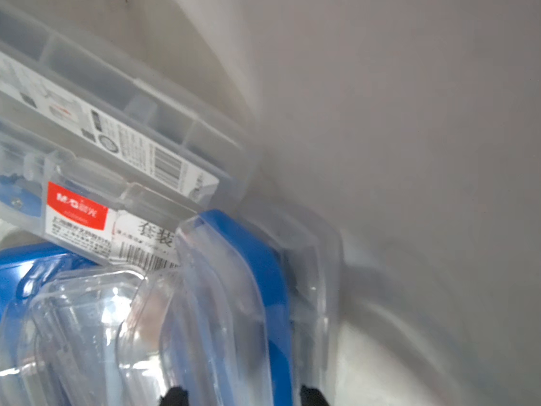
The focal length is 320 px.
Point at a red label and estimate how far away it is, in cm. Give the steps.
Pixel: (76, 208)
Edge pixels: (48, 194), (105, 221)
Size in pixels = √((105 − 48)² + (221 − 194)²) = 63 px
True size ≈ 2.4 cm
Depth = focal length × true size / size in pixels = 320 × 2.4 / 63 = 12.2 cm
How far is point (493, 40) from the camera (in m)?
0.07
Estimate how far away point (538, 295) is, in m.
0.08
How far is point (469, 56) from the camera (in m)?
0.08
